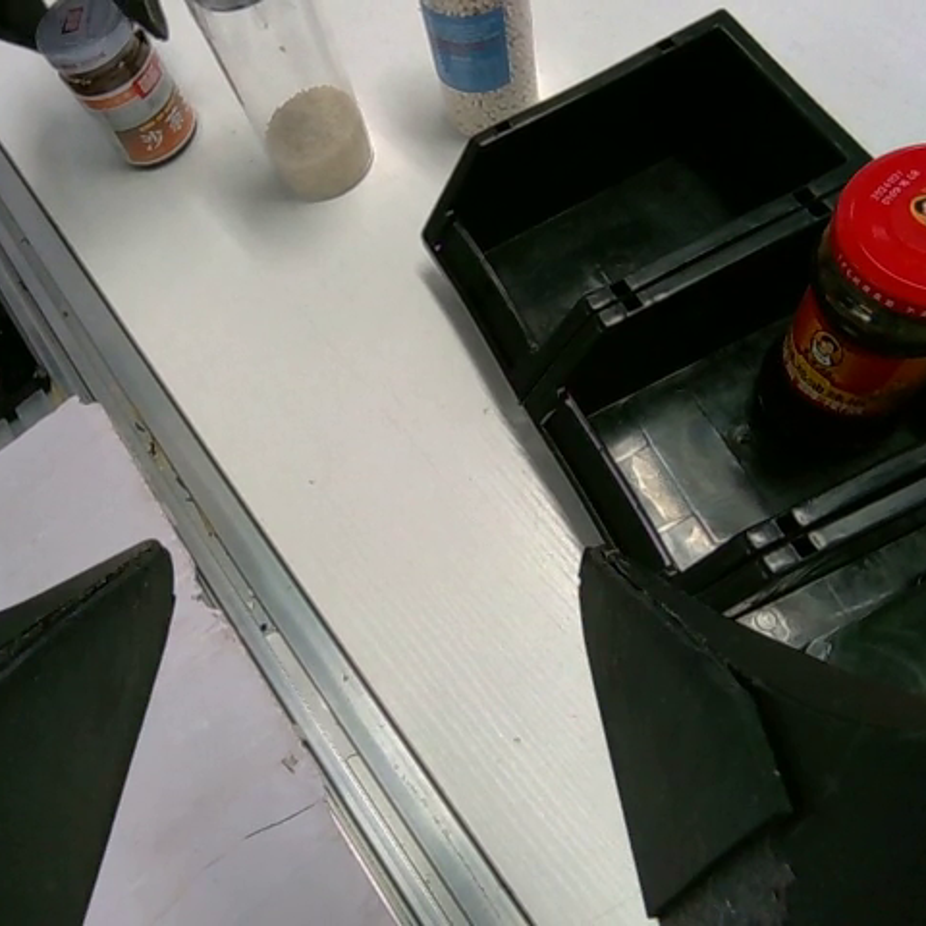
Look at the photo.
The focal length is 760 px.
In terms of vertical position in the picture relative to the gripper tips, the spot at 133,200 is further up.
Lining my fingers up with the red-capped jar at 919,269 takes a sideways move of 168 mm to the right.
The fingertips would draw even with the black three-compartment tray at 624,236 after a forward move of 293 mm.
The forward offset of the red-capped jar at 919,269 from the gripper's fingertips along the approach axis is 121 mm.
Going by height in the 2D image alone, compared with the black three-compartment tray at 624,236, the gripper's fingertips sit lower.
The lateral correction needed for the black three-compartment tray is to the right.
